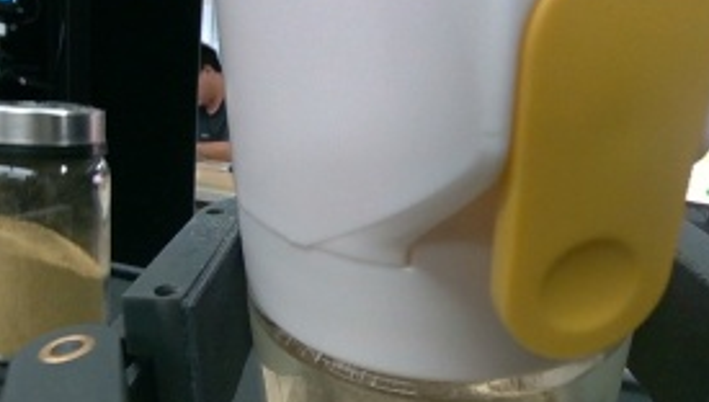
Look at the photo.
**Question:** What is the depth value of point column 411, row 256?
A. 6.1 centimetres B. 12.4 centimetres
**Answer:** A. 6.1 centimetres

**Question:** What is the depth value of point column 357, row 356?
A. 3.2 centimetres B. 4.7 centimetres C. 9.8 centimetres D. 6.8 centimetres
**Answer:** D. 6.8 centimetres

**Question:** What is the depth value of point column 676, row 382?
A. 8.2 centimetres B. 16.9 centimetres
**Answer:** A. 8.2 centimetres

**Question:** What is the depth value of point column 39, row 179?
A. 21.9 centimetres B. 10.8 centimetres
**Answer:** A. 21.9 centimetres

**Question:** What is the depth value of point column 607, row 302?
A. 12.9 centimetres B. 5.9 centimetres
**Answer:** B. 5.9 centimetres

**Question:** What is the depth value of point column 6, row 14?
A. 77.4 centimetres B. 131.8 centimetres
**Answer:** B. 131.8 centimetres

